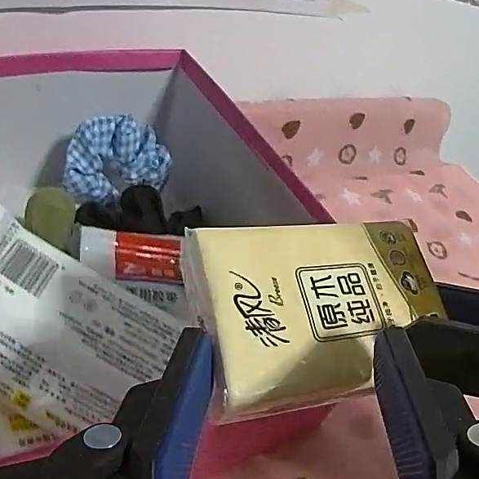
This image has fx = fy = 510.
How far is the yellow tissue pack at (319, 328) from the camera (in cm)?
13.4
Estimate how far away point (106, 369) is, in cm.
20.1
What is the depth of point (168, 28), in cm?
35.7
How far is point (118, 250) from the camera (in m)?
0.252
